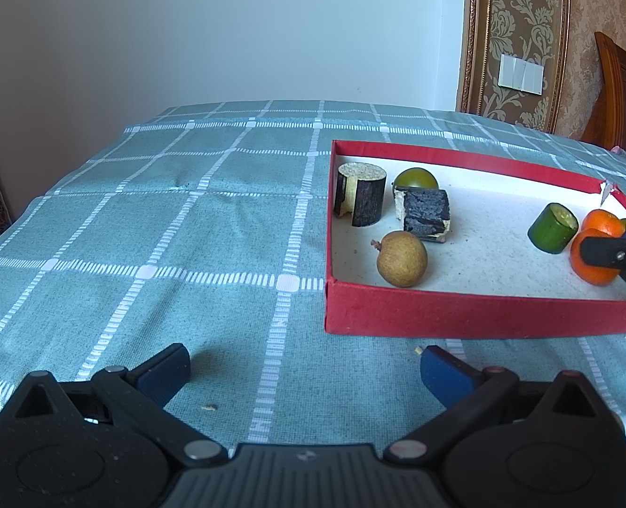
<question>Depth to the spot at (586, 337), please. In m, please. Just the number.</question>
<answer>0.16</answer>
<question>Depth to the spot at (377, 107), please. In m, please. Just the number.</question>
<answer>0.55</answer>
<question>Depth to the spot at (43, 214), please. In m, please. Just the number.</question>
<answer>0.26</answer>
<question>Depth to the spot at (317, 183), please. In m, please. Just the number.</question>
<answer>0.30</answer>
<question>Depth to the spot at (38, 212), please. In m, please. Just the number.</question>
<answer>0.26</answer>
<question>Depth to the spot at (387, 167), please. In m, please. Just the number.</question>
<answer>0.29</answer>
